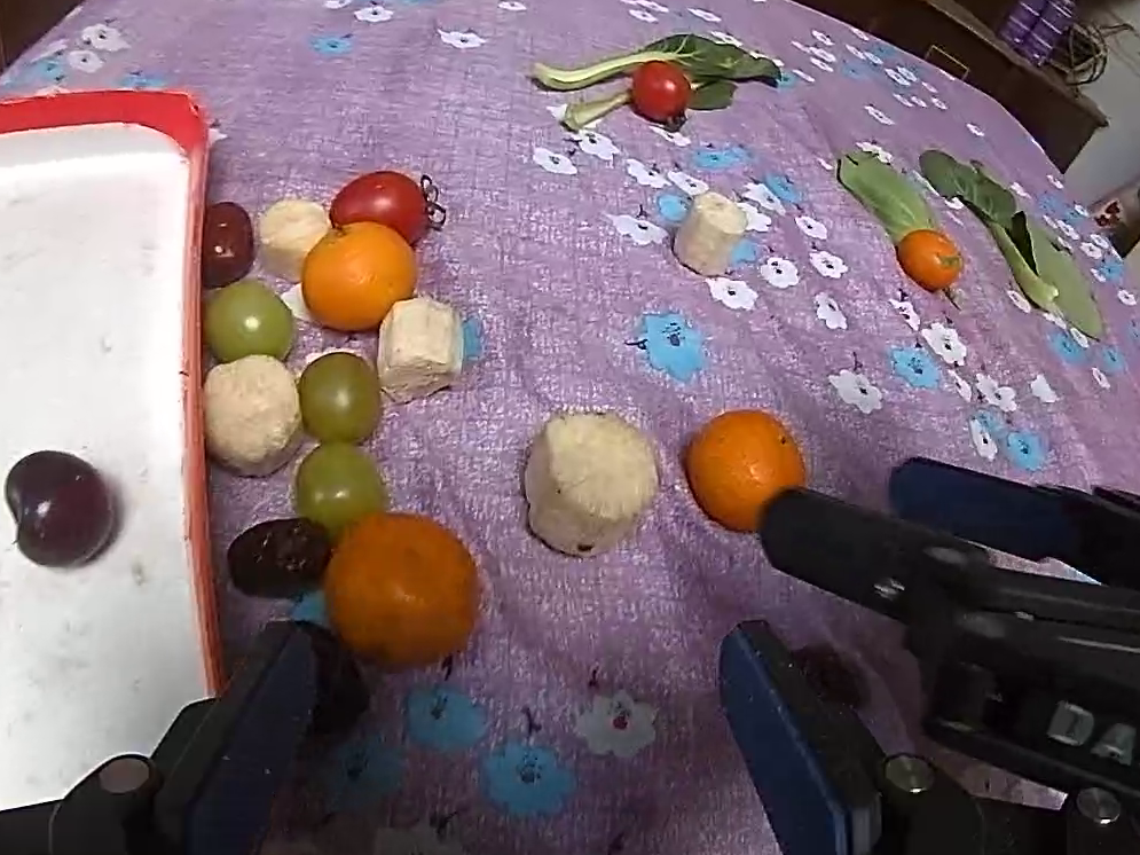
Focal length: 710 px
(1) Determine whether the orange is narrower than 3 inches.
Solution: Yes.
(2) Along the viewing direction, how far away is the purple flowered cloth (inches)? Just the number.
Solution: 10.4
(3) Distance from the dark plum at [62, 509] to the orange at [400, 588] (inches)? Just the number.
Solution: 3.3
